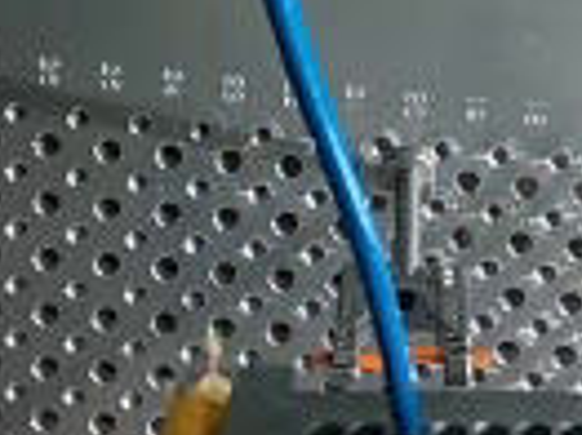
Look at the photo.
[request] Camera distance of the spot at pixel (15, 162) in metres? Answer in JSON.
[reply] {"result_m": 0.456}
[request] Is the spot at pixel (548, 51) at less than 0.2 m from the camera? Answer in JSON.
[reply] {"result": false}
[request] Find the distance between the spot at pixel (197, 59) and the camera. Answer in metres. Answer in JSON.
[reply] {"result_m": 0.441}
